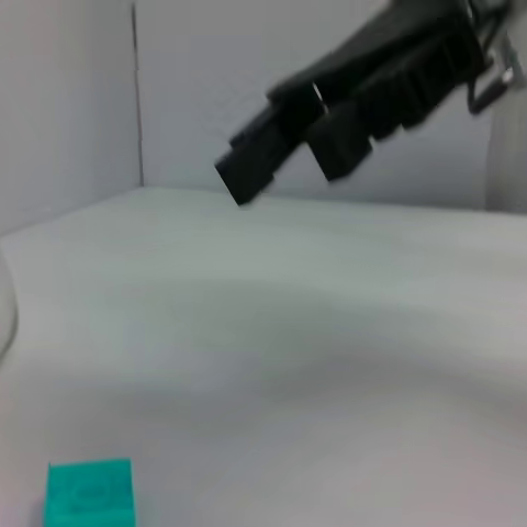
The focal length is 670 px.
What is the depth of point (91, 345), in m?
0.39
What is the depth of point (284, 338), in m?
0.40
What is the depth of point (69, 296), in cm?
47.2
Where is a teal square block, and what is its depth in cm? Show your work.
Position in the image: (89, 494)
Edges: (45, 492), (133, 492)
Apparent span = 133 - 45 = 88 px
Physical span ~ 3.2 cm
Depth = focal length * physical span / apparent span = 670 * 3.2 / 88 = 24.4 cm
